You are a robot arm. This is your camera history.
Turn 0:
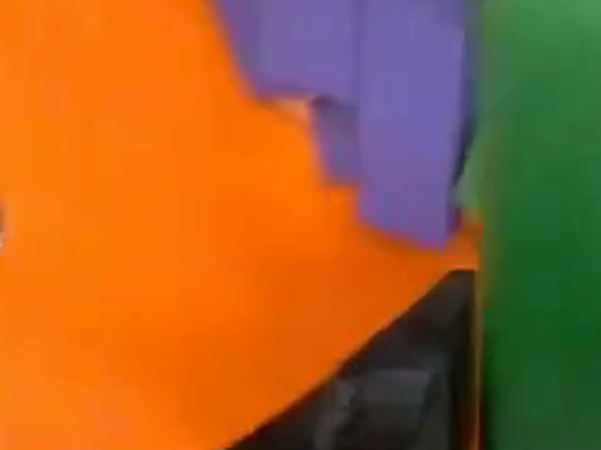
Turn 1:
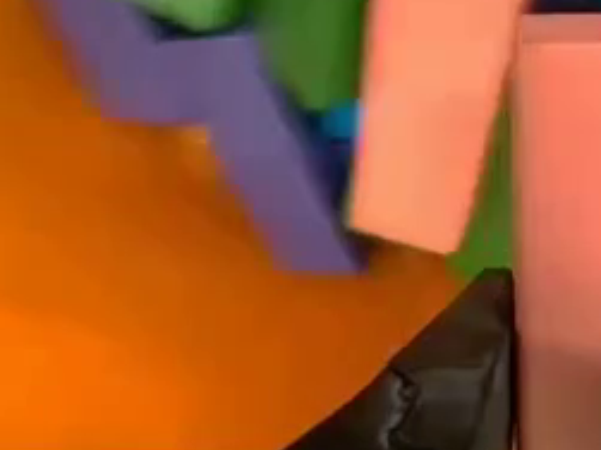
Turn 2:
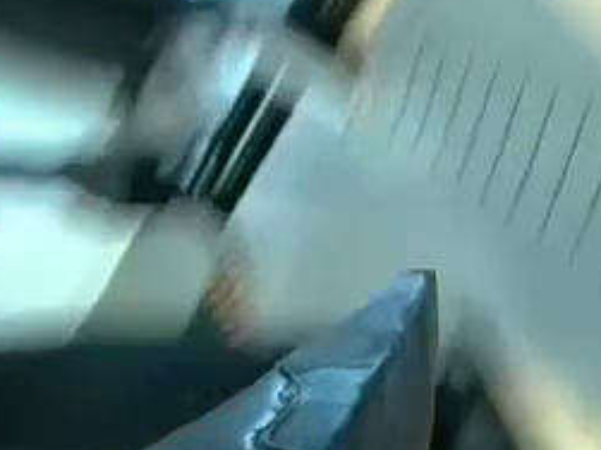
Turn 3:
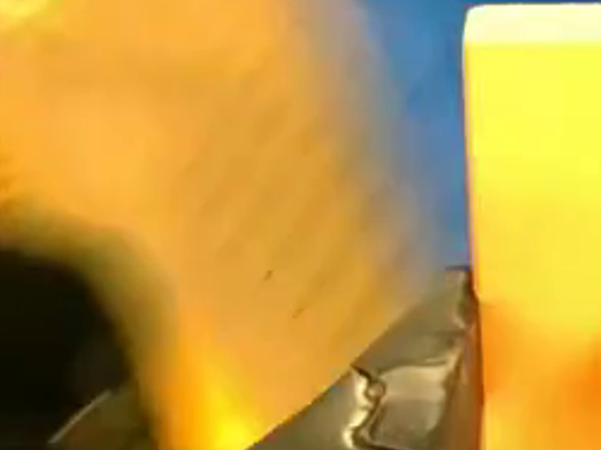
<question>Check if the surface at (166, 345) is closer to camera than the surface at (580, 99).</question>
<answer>no</answer>
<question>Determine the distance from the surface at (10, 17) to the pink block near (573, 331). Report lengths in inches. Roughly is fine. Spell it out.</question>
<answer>twenty-seven inches</answer>
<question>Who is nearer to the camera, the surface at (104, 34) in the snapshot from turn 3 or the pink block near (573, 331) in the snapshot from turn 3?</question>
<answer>the pink block near (573, 331) in the snapshot from turn 3</answer>
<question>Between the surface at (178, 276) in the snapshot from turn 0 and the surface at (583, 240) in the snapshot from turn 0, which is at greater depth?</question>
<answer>the surface at (178, 276) in the snapshot from turn 0</answer>
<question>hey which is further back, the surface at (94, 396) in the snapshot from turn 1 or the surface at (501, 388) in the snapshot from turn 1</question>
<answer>the surface at (94, 396) in the snapshot from turn 1</answer>
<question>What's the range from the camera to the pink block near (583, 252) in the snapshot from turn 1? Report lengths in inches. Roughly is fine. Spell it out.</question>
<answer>three inches</answer>
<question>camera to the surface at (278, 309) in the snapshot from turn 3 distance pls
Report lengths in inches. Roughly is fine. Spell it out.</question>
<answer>nineteen inches</answer>
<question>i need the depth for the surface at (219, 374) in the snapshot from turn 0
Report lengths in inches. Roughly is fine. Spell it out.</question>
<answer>seven inches</answer>
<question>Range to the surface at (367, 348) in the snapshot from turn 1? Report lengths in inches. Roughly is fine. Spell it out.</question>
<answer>eight inches</answer>
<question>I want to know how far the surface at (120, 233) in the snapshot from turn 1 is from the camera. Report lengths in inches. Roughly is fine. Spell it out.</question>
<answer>nine inches</answer>
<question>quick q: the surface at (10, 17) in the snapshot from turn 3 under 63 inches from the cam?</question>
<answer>yes</answer>
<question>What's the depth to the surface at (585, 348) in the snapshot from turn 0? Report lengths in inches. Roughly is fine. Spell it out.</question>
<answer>three inches</answer>
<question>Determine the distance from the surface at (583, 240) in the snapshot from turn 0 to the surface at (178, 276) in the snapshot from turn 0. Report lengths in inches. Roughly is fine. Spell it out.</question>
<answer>five inches</answer>
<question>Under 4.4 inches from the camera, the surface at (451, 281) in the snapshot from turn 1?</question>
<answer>no</answer>
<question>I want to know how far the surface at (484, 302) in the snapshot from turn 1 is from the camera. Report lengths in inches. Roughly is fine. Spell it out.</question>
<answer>four inches</answer>
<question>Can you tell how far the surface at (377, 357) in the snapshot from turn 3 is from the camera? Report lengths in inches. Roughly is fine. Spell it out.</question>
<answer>three inches</answer>
